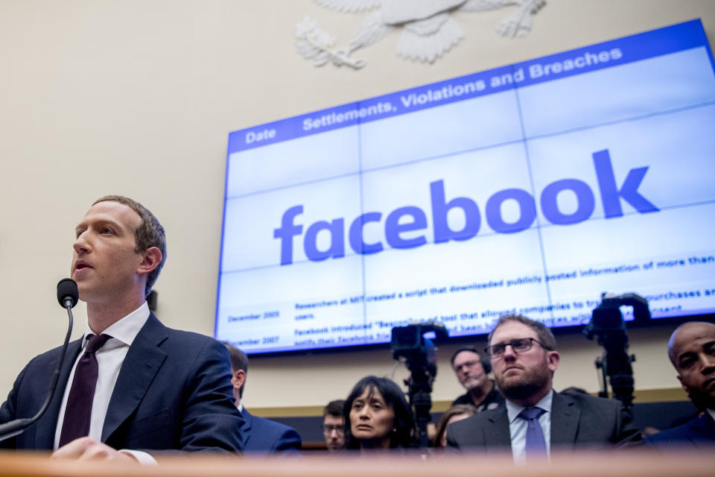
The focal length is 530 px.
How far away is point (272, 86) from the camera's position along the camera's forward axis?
3.79 metres

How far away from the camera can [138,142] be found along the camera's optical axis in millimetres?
4043

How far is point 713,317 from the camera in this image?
7.23 feet

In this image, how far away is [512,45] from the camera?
320 centimetres

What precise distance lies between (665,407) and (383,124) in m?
2.05

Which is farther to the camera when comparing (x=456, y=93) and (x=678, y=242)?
(x=456, y=93)

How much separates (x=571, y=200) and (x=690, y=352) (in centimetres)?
101

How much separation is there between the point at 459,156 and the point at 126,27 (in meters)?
3.20

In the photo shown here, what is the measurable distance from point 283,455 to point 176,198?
2.42m

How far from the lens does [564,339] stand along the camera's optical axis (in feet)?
8.46

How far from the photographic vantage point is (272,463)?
32 cm

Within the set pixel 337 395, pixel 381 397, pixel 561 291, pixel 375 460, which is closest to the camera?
pixel 375 460

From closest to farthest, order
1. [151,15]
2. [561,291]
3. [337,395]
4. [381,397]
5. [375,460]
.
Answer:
[375,460], [381,397], [561,291], [337,395], [151,15]

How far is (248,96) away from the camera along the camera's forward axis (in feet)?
12.6

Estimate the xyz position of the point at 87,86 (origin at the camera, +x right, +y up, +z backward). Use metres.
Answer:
(-2.22, 1.25, -4.39)

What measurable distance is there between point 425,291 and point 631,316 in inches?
37.6

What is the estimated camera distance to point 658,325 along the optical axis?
2.38 m

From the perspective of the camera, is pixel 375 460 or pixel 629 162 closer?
pixel 375 460

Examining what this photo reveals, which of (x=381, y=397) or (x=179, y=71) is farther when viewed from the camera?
(x=179, y=71)

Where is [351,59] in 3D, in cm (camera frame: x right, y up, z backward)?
(-4, 120, -359)

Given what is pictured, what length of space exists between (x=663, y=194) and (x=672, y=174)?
0.10 m

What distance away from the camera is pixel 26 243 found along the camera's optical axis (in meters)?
4.01

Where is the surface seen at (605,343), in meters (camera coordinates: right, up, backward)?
(0.93, -0.40, -2.01)
